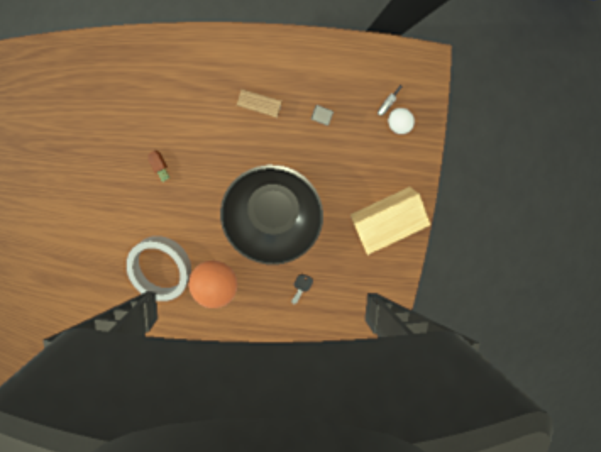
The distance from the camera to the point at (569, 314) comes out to 158.8 centimeters.
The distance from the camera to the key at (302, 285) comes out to 51.7 centimeters.
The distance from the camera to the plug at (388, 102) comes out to 43.2 centimeters.
